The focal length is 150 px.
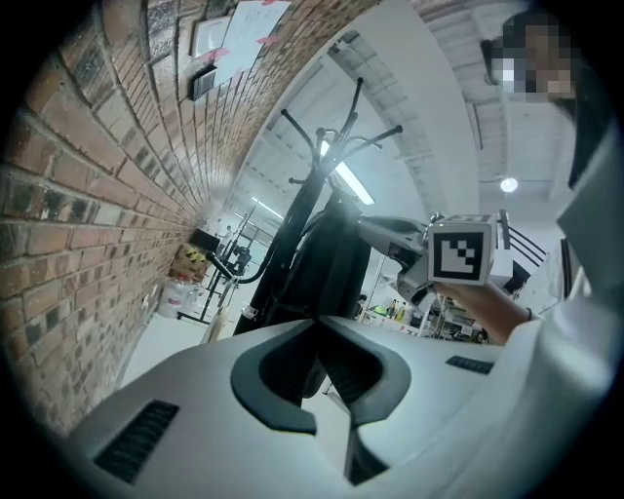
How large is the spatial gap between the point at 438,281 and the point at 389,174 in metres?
2.22

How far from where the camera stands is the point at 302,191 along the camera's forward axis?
1.149 feet

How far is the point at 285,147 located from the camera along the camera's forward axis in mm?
2132

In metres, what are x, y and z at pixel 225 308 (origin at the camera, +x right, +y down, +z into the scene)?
(-0.182, 0.128, 0.270)

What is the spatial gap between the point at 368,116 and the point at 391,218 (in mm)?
1747

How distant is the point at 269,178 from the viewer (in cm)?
317.6

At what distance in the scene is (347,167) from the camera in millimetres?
1628

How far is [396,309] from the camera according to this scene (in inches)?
53.18

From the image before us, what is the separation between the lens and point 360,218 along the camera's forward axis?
0.26 meters

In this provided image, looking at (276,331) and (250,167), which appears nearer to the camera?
(276,331)

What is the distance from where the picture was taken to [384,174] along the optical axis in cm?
186.2

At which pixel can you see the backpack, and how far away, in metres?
(337, 263), 0.240 metres

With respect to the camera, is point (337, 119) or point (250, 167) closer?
point (337, 119)

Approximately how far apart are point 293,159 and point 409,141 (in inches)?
71.41

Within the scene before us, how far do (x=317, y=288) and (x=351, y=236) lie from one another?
4.30 inches

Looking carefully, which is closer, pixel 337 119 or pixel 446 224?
pixel 446 224

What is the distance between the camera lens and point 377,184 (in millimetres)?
2096

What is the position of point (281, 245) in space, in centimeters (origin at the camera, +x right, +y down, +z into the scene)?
(-6.8, -0.6, 31.7)
